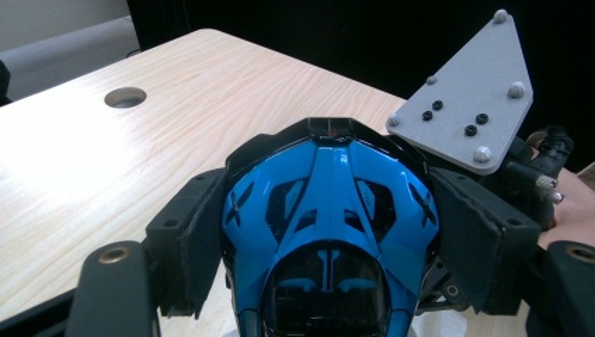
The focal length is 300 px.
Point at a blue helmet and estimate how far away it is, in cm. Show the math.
Position in the image: (329, 218)
Endpoints: (222, 228), (438, 225)
Apparent size = sqrt((438 - 222)^2 + (228 - 225)^2) = 216 px
Physical size ≈ 6.0 cm
Distance from the camera = focal length * physical size / apparent size = 300 * 6.0 / 216 = 8.3 cm
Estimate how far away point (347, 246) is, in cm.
7.9
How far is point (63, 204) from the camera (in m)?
0.27
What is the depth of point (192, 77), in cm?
44.4
